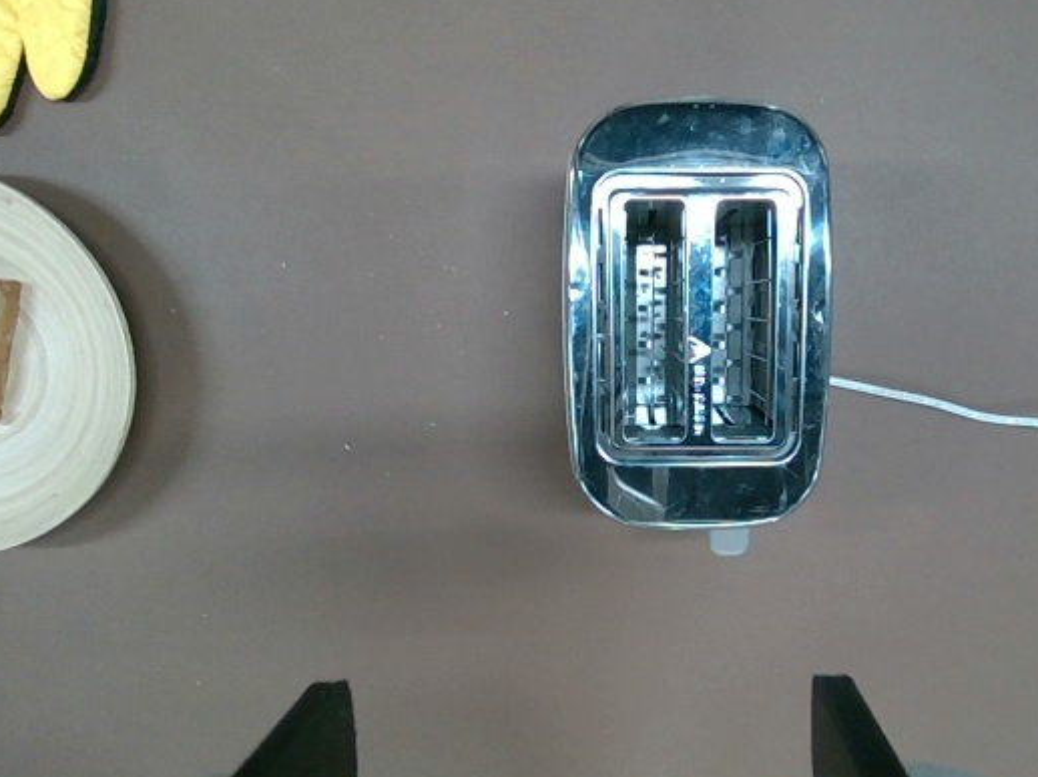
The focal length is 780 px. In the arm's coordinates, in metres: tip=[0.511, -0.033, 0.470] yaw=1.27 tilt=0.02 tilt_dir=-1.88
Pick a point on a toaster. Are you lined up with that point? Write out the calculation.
Toaster: at (697, 342)
Spot straight below the gripper: (623, 452)
Error right in the image ≈ 0.044 m
Error up in the image ≈ 0.063 m
Image right, in the arm's axes = (cos(yaw), sin(yaw)) = (cos(1.27), sin(1.27)) = (0.296, 0.955)
Image up, in the arm's axes = (-sin(yaw), cos(yaw)) = (-0.955, 0.296)
Move = error right × image right + error up × image up = 0.044 × (0.296, 0.955) + 0.063 × (-0.955, 0.296) = (-0.047, 0.061) m
New position = tip + move = (0.511, -0.033) + (-0.047, 0.061) = (0.464, 0.028) m
Distance to move = √((-0.047)² + 0.061²) = 0.077 m
Lined up (within 0.02 m)? 0.077 ≥ 0.02, so no
